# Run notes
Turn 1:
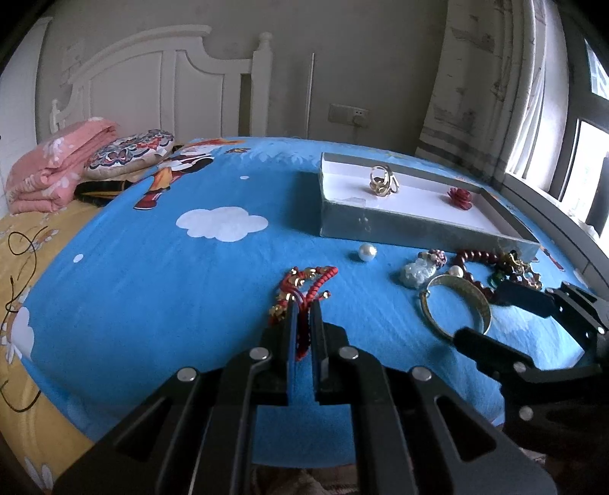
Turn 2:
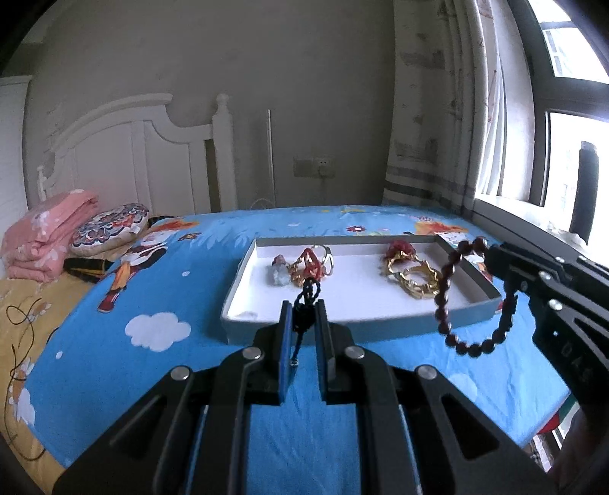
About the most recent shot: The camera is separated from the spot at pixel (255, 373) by 0.071 m.
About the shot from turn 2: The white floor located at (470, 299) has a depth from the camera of 0.236 m.
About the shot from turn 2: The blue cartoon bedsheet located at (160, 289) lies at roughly 0.277 m from the camera.
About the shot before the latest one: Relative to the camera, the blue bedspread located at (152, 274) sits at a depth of 0.146 m.
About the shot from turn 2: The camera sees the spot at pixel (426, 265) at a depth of 0.285 m.
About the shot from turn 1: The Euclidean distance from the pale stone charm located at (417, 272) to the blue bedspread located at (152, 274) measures 0.194 m.
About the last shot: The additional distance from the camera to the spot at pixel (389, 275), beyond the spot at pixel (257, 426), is 0.161 m.
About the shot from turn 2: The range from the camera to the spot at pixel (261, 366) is 0.074 m.
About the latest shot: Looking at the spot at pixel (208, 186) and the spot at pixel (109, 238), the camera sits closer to the spot at pixel (109, 238).
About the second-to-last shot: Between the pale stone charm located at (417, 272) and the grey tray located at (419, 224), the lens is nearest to the pale stone charm.
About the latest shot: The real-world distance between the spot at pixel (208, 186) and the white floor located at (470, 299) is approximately 1.039 m.
